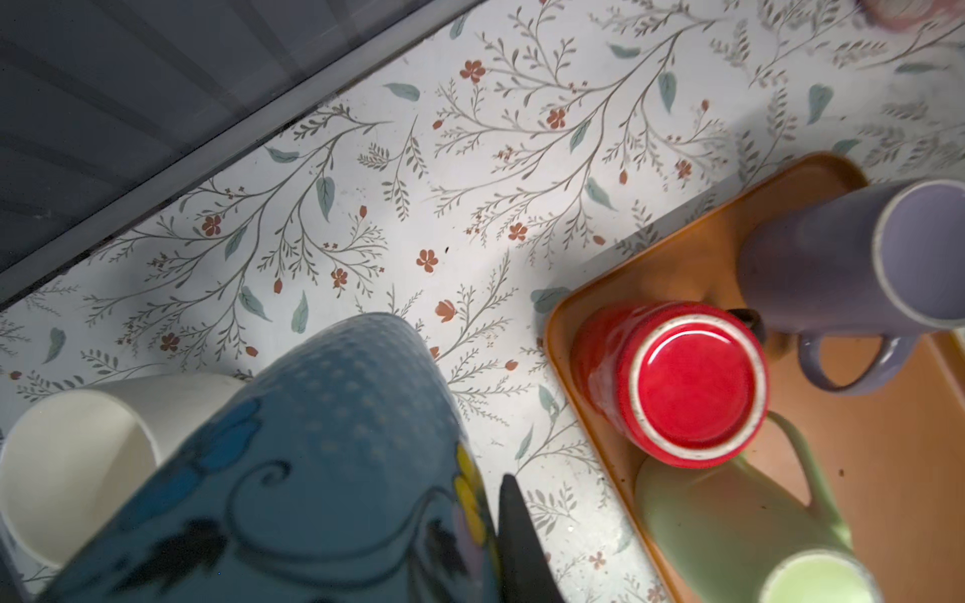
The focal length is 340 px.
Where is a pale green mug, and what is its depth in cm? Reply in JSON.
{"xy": [752, 547], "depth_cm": 16.6}
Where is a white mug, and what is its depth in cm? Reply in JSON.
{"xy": [92, 440], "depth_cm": 18.6}
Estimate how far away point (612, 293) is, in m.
0.261
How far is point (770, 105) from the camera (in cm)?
26.7
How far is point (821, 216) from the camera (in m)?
0.206
